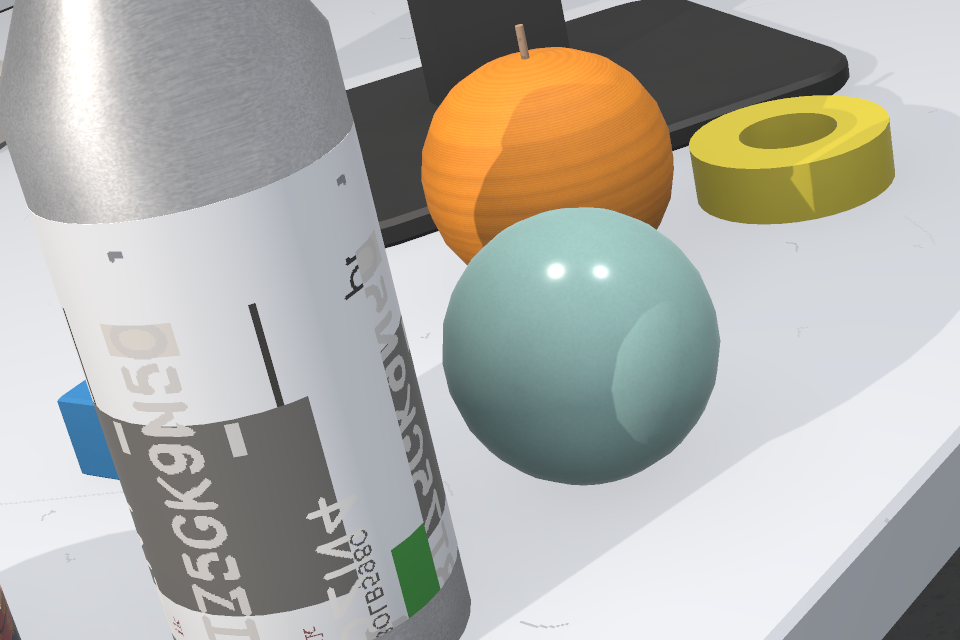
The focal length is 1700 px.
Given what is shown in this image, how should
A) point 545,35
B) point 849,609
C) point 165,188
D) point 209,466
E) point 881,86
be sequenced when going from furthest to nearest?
point 545,35 → point 881,86 → point 849,609 → point 209,466 → point 165,188

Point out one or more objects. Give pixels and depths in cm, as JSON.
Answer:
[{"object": "ball", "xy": [580, 346], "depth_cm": 37.6}]

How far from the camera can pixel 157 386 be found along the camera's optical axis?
0.321 metres

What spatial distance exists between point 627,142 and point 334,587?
0.195 meters

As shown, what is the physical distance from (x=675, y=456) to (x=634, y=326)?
54mm

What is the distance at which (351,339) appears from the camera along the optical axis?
1.076 feet

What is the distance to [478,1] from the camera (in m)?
0.663

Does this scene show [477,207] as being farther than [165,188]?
Yes

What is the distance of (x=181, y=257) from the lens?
0.308 m

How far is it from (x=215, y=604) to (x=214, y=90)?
10.8 cm

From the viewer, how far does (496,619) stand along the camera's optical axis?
37.1 cm

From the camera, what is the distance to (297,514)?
33.2 centimetres

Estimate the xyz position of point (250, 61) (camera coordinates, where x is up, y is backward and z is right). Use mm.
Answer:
(46, -302, -41)

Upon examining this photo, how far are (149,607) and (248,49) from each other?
6.30 inches

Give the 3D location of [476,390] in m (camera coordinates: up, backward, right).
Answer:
(-0.016, -0.389, -0.001)

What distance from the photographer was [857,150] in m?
0.528

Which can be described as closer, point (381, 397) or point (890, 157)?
point (381, 397)

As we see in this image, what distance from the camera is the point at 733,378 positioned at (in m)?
0.449
